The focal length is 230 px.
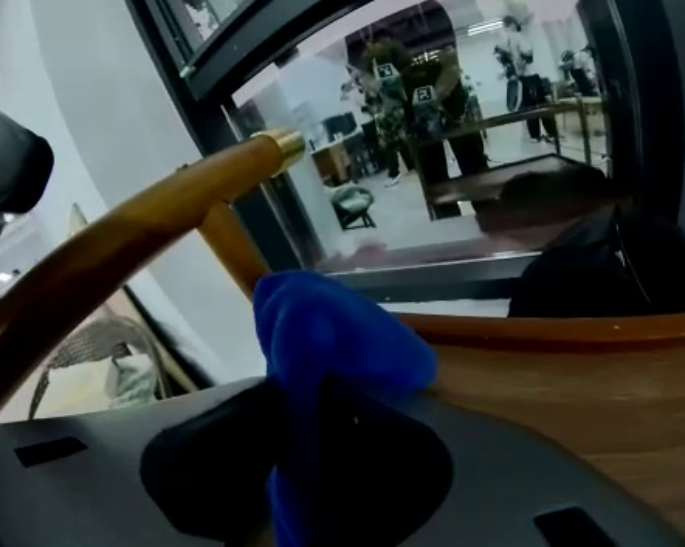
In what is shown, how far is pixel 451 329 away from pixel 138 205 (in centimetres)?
15.9

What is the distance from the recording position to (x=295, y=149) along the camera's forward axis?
0.452 feet

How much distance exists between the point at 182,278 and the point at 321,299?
0.447 metres

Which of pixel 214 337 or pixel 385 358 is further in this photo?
pixel 214 337

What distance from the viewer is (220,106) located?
463 mm

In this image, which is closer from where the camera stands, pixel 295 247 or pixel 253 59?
pixel 253 59

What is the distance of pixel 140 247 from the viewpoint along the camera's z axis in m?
0.068

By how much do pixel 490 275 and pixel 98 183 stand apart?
77.6 centimetres

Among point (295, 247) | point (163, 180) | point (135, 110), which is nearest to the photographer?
point (163, 180)

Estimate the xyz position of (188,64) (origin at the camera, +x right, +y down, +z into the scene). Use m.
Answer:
(-0.325, -0.473, 0.336)

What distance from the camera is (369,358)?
0.327 feet

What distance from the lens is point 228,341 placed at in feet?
1.657

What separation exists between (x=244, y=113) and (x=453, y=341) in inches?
27.76

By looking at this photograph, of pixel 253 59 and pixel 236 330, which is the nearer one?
pixel 253 59

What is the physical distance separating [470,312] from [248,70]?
70.7cm

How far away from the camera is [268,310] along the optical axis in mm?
99

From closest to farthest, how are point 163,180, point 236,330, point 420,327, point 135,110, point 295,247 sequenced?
point 163,180 → point 420,327 → point 135,110 → point 236,330 → point 295,247

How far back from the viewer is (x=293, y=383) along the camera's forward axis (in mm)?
89

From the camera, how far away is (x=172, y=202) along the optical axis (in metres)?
0.077

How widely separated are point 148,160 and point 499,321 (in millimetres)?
568

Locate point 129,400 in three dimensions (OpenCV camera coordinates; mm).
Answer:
(-474, 306, 367)

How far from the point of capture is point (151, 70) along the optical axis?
303 mm

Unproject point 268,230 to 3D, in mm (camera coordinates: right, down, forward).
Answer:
(-200, -119, 609)
